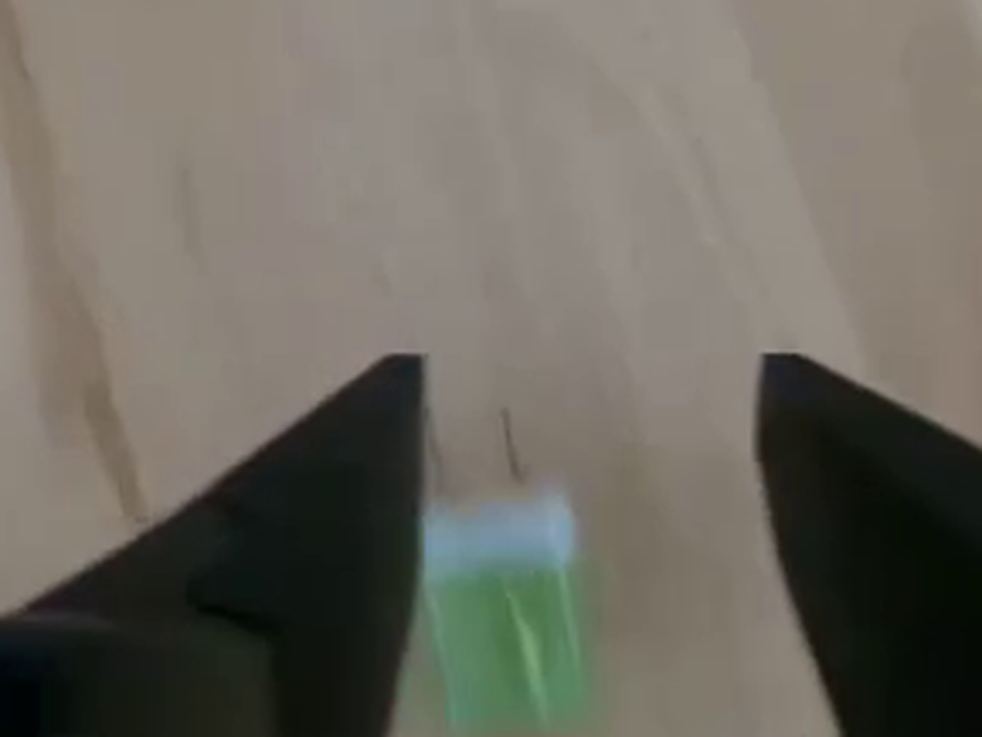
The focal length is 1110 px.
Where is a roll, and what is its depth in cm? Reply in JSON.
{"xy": [497, 609], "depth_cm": 20.1}
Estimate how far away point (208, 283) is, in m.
0.21
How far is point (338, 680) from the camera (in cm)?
7.0
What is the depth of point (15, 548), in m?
0.20
